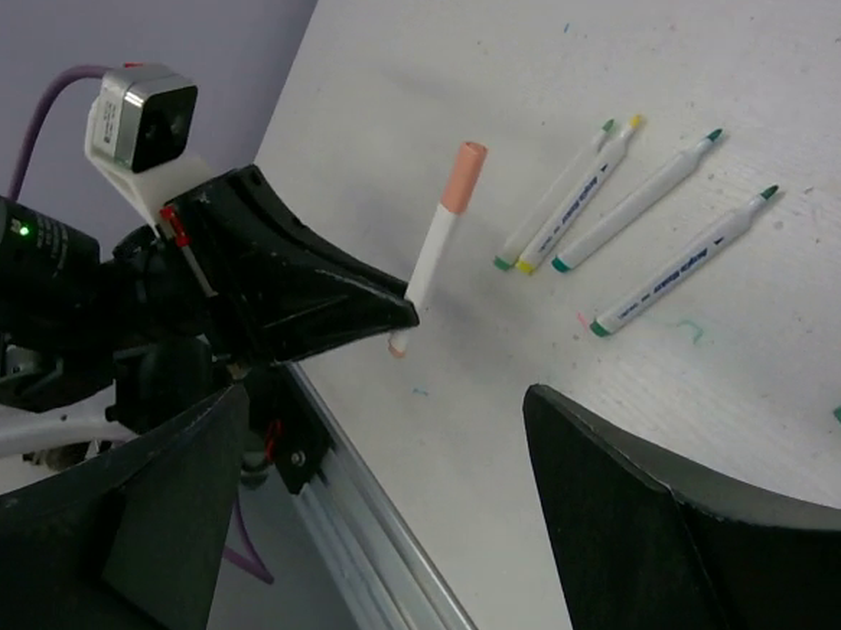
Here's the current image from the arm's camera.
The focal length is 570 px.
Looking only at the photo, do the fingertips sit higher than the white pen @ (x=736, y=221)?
No
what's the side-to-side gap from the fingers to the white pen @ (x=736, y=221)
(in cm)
Right 16.7 cm
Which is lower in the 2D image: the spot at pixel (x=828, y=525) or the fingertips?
The spot at pixel (x=828, y=525)
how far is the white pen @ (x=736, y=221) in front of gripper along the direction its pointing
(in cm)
12.1 cm
